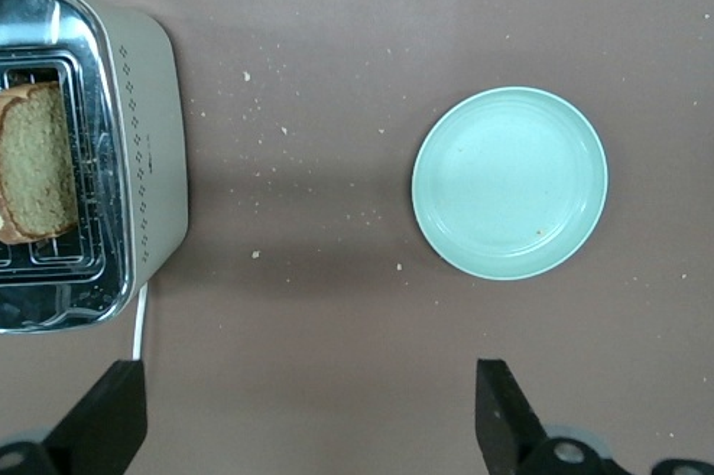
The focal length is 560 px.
Distance and direction, both horizontal and vertical, from the gripper's aim to the toaster? Answer: Left by 22.1 cm, up by 12.7 cm.
Looking down the gripper's axis, how far ahead of the tips is the toaster? Answer: About 21.7 cm.
